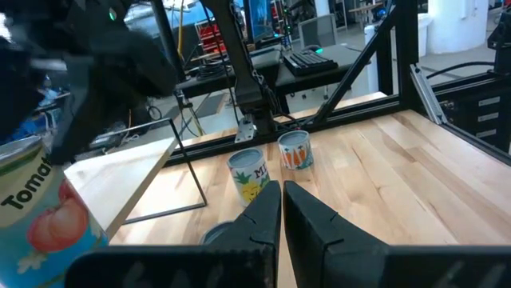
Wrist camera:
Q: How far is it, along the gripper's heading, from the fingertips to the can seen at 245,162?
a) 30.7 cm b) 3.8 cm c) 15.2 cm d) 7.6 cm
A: a) 30.7 cm
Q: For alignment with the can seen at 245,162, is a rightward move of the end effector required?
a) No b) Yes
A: a) No
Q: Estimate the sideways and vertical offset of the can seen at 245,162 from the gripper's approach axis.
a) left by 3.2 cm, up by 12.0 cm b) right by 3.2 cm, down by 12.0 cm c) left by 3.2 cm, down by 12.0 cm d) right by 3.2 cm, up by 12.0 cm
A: c) left by 3.2 cm, down by 12.0 cm
